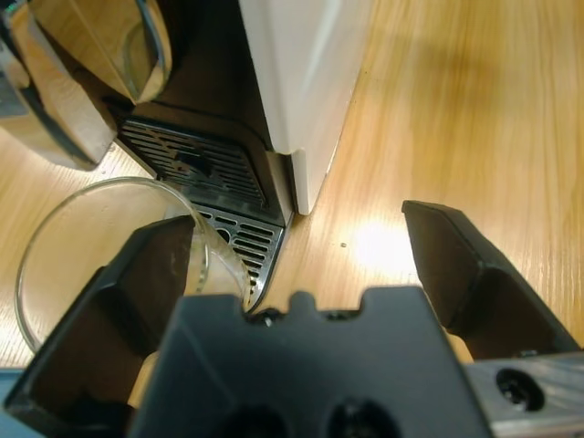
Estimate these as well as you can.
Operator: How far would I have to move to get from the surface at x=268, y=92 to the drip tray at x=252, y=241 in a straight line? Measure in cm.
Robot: 12.0 centimetres or so.
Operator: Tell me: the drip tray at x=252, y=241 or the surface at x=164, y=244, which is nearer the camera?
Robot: Closer: the surface at x=164, y=244
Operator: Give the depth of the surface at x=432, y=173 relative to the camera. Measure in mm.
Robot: 224 millimetres, roughly.
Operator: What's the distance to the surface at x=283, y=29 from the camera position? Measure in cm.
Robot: Roughly 6.6 centimetres from the viewpoint.
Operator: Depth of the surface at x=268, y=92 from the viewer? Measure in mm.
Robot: The camera is 76 millimetres from the surface at x=268, y=92.
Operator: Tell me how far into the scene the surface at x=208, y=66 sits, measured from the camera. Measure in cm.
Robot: That's 7.2 centimetres.
